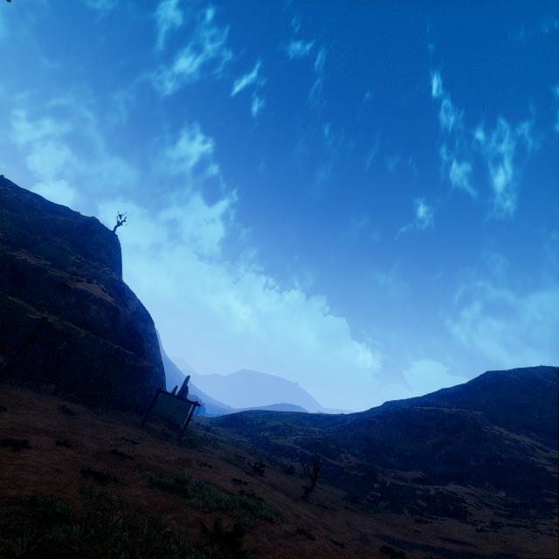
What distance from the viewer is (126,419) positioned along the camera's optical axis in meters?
16.4

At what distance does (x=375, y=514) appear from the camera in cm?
1580

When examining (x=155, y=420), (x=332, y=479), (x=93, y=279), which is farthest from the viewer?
(x=93, y=279)

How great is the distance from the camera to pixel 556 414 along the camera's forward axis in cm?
3155

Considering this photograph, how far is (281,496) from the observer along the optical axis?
37.9 ft

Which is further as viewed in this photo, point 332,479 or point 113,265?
point 113,265

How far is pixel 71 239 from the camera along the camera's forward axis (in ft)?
121

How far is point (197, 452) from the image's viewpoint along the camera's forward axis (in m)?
14.7

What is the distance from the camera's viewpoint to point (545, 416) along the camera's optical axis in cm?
3155

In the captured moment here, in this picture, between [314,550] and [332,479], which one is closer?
[314,550]

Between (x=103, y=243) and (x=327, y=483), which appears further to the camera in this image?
(x=103, y=243)

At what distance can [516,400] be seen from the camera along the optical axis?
35.1 meters

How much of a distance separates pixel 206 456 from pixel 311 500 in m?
5.64

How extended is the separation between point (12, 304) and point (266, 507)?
56.3 ft

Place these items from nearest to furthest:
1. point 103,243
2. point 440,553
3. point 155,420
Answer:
1. point 440,553
2. point 155,420
3. point 103,243

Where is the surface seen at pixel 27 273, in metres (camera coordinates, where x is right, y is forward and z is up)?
(-18.19, 20.17, 0.41)

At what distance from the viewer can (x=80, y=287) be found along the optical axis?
22.4 m

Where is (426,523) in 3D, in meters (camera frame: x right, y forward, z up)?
(7.88, 14.97, -13.07)

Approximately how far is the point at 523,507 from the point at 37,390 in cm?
2686

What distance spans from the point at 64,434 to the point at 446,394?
48347mm

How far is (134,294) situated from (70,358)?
24082 mm

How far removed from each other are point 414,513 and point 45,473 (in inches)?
761

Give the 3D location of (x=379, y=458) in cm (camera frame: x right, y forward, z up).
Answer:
(996, 2784, -1788)
